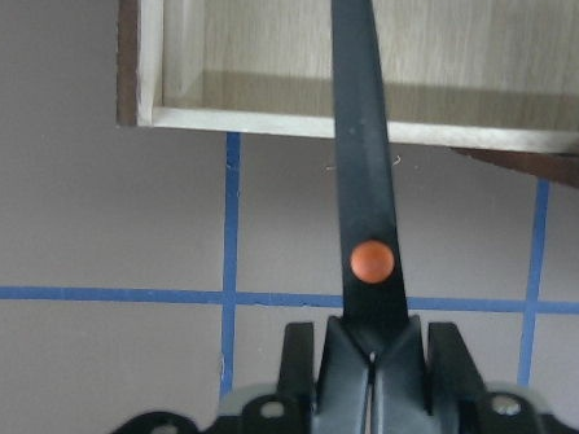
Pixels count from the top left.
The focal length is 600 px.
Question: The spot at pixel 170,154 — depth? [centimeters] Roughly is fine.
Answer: Around 43 centimeters

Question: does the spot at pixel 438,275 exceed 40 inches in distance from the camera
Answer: No

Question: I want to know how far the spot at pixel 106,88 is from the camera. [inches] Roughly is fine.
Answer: Around 17 inches

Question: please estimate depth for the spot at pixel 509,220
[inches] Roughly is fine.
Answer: Around 18 inches

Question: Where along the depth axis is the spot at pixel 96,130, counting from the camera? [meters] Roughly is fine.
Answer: Around 0.43 meters

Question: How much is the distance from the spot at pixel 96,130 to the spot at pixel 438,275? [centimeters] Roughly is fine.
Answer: Around 27 centimeters

